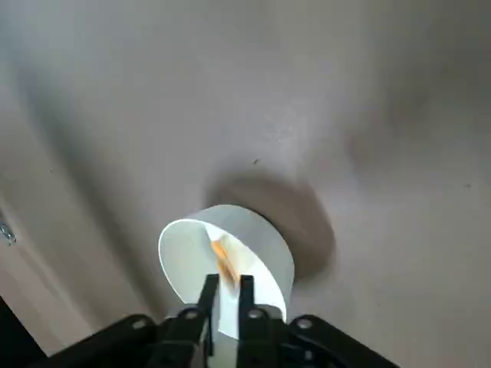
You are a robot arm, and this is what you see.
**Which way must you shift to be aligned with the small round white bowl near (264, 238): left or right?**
Should be right.

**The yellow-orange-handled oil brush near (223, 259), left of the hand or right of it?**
Left for the yellow-orange-handled oil brush near (223, 259).

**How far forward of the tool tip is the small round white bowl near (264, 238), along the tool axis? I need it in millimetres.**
The small round white bowl near (264, 238) is 57 millimetres ahead.

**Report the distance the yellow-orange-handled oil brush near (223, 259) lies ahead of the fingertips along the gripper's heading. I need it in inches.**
It's 4 inches.

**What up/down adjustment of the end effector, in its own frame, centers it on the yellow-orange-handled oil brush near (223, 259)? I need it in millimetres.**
In the gripper's own frame, the vertical correction needed to align with the yellow-orange-handled oil brush near (223, 259) is 21 millimetres down.

